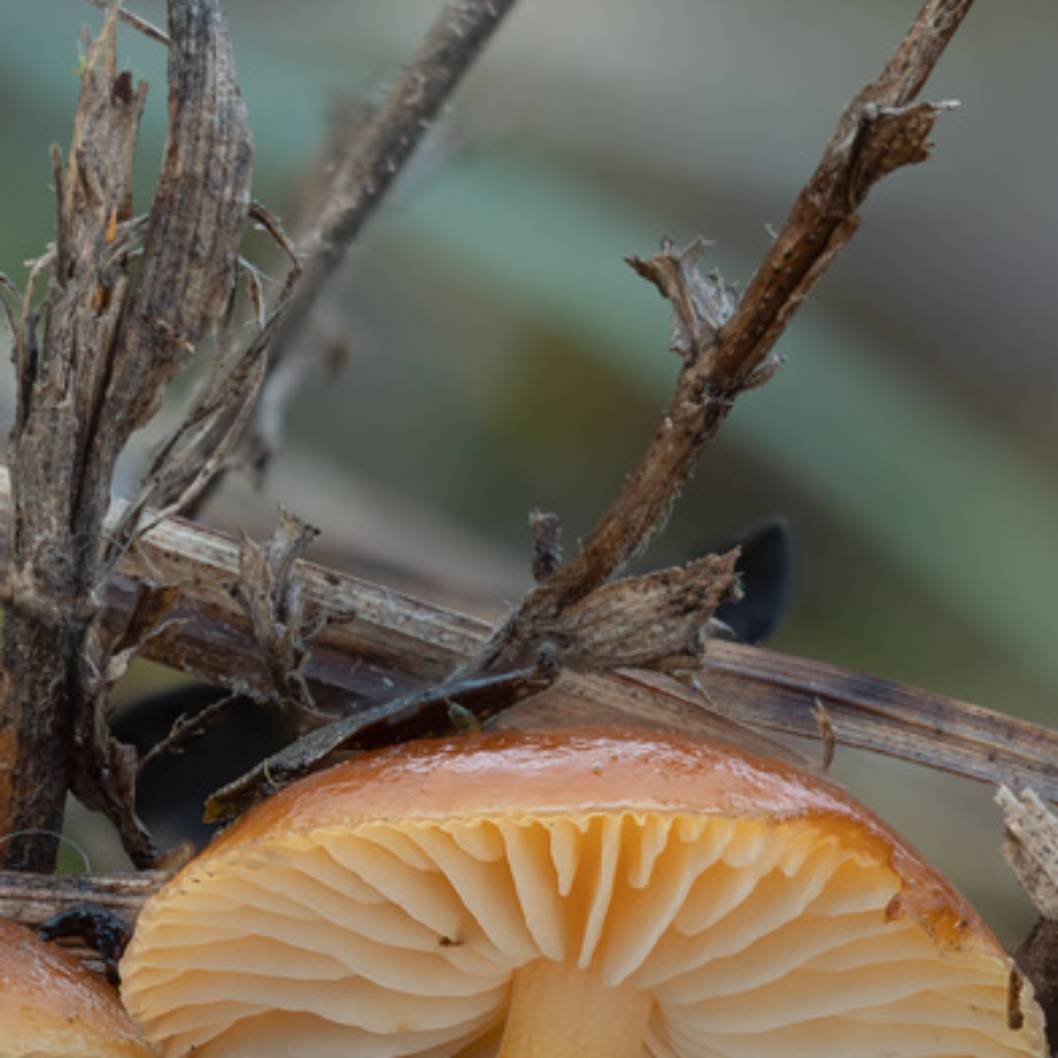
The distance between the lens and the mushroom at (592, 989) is nine centimetres.
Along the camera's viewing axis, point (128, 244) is nine centimetres out.
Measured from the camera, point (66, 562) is nine centimetres away.
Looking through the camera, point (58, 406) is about nine centimetres away.
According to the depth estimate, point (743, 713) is ten centimetres from the camera.
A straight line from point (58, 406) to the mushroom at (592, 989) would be three centimetres long.
